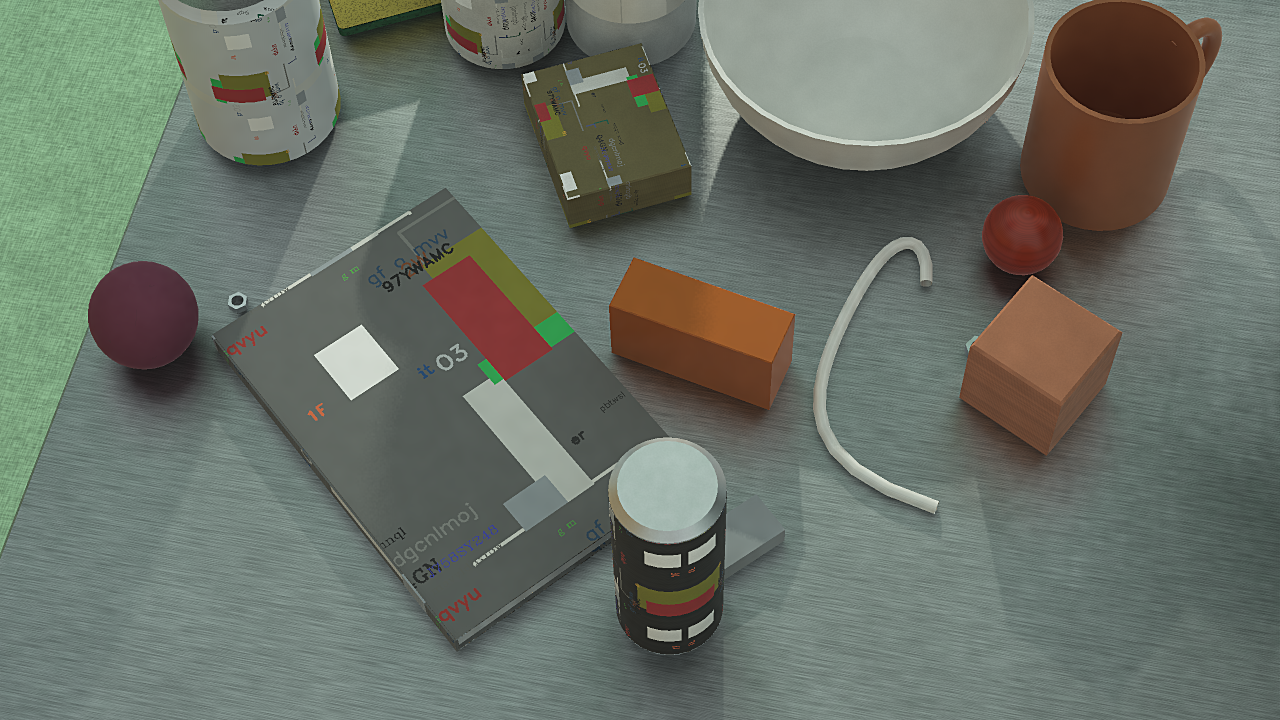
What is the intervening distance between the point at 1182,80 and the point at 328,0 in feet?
1.614

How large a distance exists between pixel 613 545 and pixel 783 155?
1.021 feet

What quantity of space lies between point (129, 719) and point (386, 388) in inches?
8.33

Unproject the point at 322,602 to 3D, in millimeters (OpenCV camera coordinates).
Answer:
(-159, 121, 1105)

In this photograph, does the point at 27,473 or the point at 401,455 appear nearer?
the point at 401,455

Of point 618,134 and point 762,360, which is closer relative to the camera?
point 762,360

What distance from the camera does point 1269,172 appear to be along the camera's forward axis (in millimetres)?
1226

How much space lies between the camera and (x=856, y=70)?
4.141ft

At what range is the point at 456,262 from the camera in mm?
1190

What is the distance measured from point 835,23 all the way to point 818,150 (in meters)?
0.141

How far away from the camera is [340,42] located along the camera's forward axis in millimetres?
1285

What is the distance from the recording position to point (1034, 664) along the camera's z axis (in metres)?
1.081

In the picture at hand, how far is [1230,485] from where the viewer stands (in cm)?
112.8

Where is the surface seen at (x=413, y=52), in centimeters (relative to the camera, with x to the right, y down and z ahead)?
(-13.1, -17.8, 128.0)

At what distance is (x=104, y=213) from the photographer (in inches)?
86.29

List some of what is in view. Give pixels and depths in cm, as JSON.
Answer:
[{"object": "book", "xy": [444, 412], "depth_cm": 114.3}, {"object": "mug", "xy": [1115, 81], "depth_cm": 122.1}]

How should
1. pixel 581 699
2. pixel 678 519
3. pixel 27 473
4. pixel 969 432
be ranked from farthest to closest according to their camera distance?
pixel 27 473, pixel 969 432, pixel 581 699, pixel 678 519

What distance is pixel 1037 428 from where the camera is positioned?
1.124 meters
